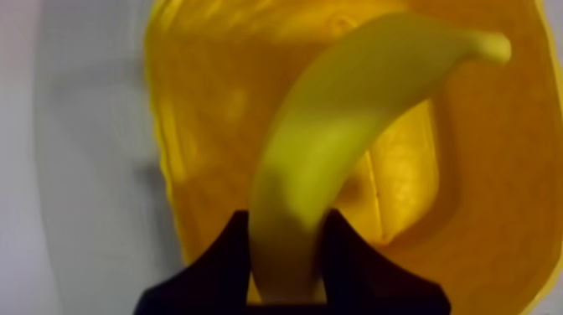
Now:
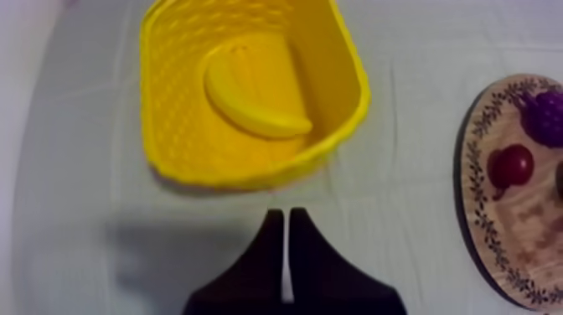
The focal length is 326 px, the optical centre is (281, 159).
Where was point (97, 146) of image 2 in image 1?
[114, 157]
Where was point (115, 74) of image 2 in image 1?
[120, 44]
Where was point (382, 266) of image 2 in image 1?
out of view
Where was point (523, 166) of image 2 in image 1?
out of view
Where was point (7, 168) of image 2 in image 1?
[14, 178]
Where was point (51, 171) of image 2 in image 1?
[64, 185]
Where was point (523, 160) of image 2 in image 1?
out of view
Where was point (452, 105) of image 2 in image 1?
out of view
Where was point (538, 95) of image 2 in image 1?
out of view
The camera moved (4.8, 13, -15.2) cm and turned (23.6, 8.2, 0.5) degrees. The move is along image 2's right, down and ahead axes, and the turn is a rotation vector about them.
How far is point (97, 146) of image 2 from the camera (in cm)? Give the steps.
Same point in image 1: (114, 157)
Lens distortion: too large to triangulate
Depth ~ 39.5 cm
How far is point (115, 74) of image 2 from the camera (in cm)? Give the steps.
Same point in image 1: (120, 44)
Lens distortion: too large to triangulate
Depth ~ 42.7 cm
